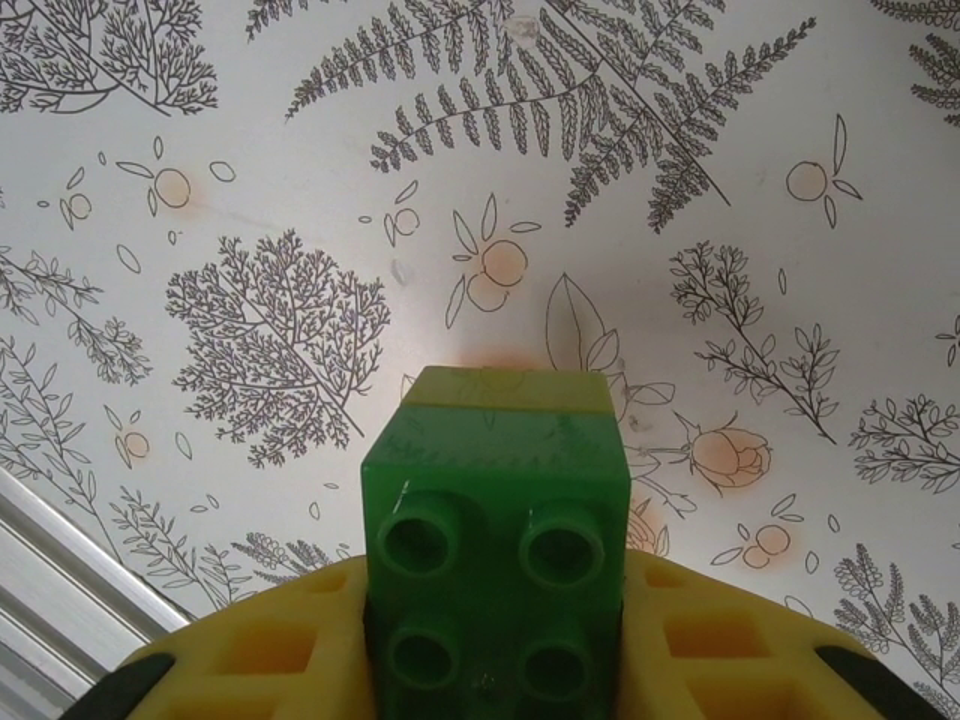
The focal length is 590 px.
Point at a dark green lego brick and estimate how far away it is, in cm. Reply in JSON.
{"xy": [495, 509], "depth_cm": 7.4}
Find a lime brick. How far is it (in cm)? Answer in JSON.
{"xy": [491, 389], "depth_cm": 10.0}
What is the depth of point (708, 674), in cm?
6.0
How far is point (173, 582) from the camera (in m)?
0.17
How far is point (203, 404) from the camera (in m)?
0.16
